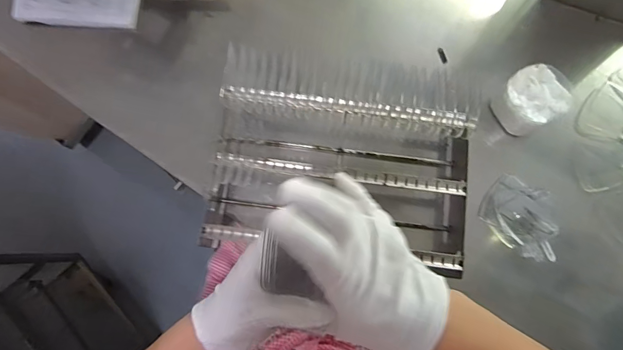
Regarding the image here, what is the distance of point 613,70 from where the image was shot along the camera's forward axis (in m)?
0.552

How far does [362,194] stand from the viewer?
1.056 feet

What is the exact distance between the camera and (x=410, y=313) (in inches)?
10.64

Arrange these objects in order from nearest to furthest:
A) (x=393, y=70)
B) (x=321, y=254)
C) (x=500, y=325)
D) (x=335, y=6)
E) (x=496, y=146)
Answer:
(x=321, y=254) < (x=500, y=325) < (x=496, y=146) < (x=393, y=70) < (x=335, y=6)

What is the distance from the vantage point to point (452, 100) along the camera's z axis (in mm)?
695

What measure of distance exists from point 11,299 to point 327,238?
1077mm

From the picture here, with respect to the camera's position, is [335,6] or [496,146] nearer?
[496,146]

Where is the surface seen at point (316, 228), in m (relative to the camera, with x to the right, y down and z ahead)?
(0.004, 0.037, 0.261)

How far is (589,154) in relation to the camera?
0.517 meters

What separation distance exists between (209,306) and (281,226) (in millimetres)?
112

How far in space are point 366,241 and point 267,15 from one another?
27.62 inches

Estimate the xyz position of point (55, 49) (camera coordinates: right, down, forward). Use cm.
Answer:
(-42.1, -20.6, 62.9)

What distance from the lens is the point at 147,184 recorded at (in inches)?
53.93

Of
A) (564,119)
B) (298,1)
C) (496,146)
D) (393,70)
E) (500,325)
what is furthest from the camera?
(298,1)

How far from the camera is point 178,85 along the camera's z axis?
0.697 m

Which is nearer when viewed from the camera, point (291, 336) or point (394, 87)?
point (291, 336)

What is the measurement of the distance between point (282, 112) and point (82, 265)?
0.982m

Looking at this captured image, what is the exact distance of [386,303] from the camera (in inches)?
10.66

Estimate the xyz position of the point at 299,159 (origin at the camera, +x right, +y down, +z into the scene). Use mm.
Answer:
(-16, -20, 500)

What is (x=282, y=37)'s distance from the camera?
2.956ft

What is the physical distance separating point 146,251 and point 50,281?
11.47 inches

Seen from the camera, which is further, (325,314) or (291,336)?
(291,336)

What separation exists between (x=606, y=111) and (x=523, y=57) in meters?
0.151
